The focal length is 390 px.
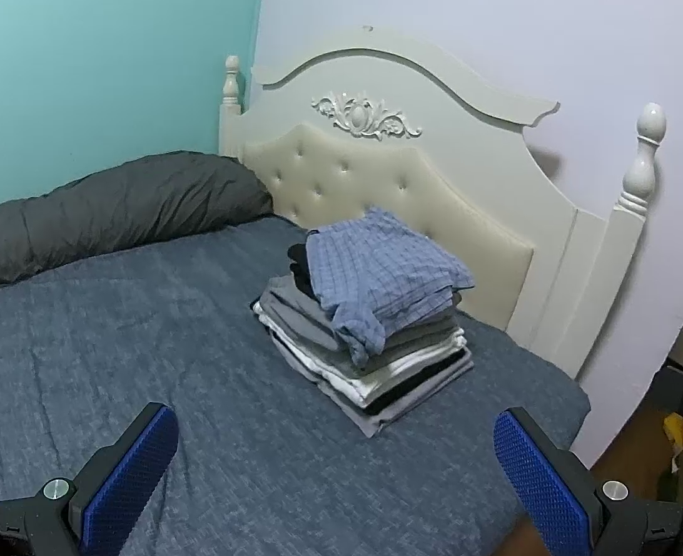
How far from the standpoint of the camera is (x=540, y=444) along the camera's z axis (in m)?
0.092

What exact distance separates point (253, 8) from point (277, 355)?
137.0cm

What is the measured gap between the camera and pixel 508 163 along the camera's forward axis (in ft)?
2.390

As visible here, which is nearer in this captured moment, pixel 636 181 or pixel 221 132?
pixel 636 181

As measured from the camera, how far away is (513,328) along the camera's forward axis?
821mm

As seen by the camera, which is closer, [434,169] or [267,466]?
[267,466]

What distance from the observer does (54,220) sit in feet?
2.813

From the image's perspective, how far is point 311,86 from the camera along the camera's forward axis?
3.446 feet

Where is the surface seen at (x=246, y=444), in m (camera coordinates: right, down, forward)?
(-0.143, 0.248, 0.541)

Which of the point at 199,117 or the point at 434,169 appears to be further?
the point at 199,117

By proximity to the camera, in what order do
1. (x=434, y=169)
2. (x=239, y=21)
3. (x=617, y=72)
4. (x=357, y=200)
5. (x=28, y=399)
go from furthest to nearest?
1. (x=239, y=21)
2. (x=357, y=200)
3. (x=434, y=169)
4. (x=617, y=72)
5. (x=28, y=399)

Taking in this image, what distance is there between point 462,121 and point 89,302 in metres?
0.940

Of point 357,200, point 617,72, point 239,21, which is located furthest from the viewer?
point 239,21

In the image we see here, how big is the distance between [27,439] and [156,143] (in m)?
1.160

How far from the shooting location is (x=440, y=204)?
86.2 cm

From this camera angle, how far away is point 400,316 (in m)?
0.546

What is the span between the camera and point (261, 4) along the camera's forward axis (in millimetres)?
1268

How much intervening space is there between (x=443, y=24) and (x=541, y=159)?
1.392ft

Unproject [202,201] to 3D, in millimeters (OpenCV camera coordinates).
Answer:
(-417, -231, 1116)

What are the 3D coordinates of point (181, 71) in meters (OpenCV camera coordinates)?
(-0.588, -0.772, 1.226)

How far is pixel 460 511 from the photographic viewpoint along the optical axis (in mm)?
449

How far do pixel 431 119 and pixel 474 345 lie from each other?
0.506 metres

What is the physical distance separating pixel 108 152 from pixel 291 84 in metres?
0.689
